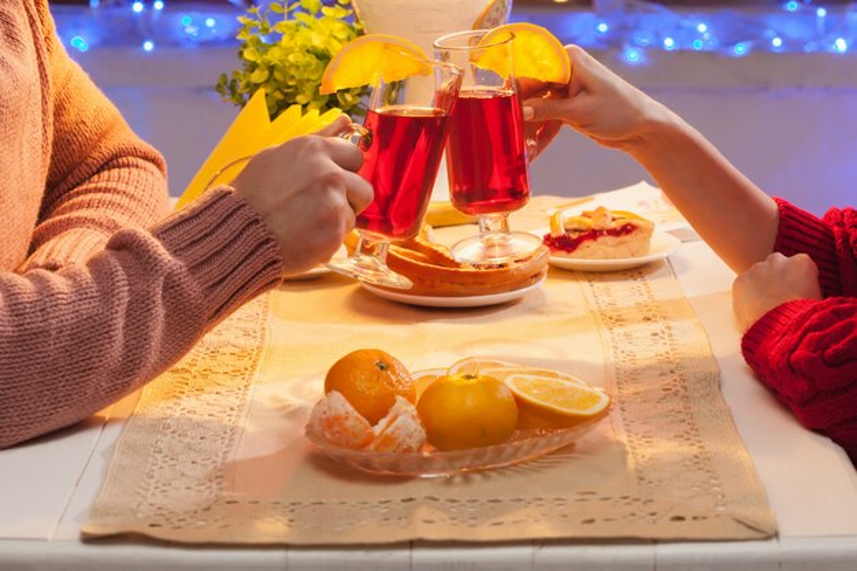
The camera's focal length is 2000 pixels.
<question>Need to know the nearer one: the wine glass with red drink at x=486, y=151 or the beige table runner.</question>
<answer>The beige table runner</answer>
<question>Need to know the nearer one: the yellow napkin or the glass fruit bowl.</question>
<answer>The glass fruit bowl</answer>
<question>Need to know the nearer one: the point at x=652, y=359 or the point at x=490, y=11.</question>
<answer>The point at x=652, y=359</answer>
